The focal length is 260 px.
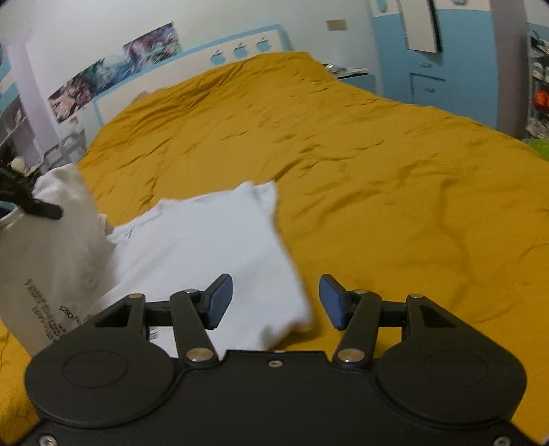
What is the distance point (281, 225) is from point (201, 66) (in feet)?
5.733

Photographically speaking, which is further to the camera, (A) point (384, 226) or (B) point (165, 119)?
(B) point (165, 119)

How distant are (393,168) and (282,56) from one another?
149.8cm

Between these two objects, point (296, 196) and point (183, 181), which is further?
point (183, 181)

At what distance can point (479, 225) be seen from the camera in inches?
8.50

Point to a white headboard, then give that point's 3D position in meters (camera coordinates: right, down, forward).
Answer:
(192,69), at (-0.615, -1.116, 1.519)

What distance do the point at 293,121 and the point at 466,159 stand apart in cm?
47.0

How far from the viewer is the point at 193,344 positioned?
61 mm

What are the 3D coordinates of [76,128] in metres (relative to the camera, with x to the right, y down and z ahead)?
(-1.651, -0.788, 1.502)

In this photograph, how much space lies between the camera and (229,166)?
1.725 ft

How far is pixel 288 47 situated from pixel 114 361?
2.070 metres

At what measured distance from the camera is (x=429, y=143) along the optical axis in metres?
0.401

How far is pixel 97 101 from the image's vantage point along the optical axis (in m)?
1.441

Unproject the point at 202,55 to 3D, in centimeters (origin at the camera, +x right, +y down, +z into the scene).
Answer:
(-54.5, -121.4, 148.4)

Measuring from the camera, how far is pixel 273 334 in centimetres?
18.3

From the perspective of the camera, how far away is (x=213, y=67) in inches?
60.90

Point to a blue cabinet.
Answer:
[428,69]

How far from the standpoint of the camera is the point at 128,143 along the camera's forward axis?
120.4cm

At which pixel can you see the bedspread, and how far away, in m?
(394,191), 0.309 m

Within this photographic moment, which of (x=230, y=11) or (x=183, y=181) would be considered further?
(x=230, y=11)
